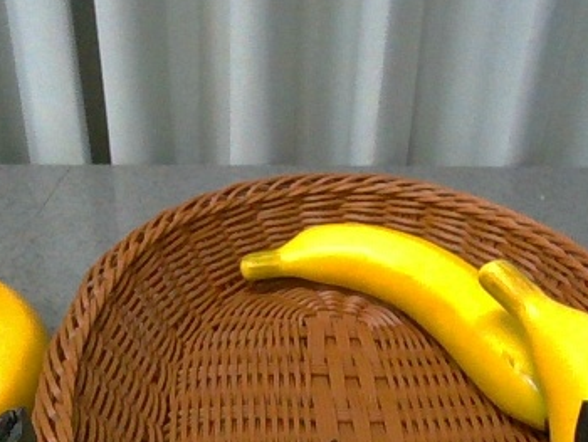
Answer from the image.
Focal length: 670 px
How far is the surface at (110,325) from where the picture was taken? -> Approx. 30.0 centimetres
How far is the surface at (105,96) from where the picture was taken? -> Approx. 60.3 centimetres
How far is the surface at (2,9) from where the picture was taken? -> Approx. 59.5 centimetres
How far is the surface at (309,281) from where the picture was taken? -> Approx. 40.7 centimetres
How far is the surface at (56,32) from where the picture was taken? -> Approx. 57.0 centimetres
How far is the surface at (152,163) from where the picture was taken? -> Approx. 64.0 centimetres
